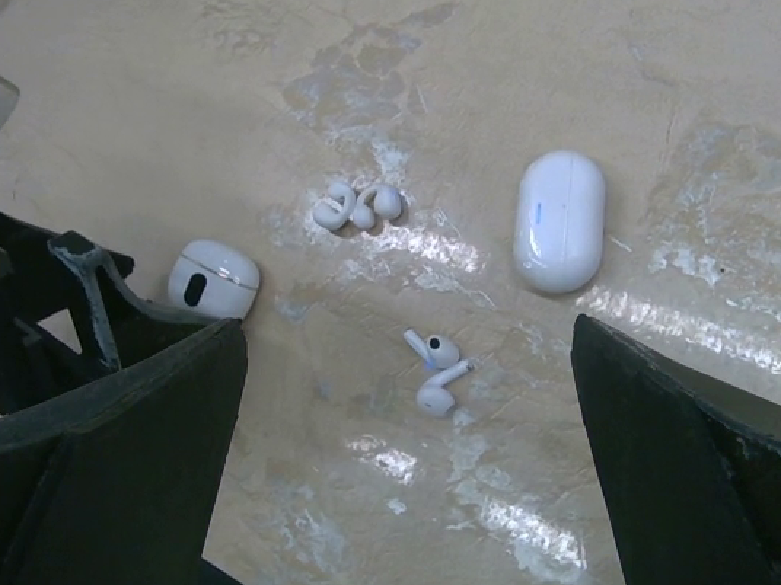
How wide does the hand have to open to take the pill-shaped white case? -> 4.0 centimetres.
Tell me how long the pill-shaped white case is, end to end. -> 6.7 centimetres.
From this vantage point, how far off is the wireless bluetooth earbuds? -> 27.1 centimetres.
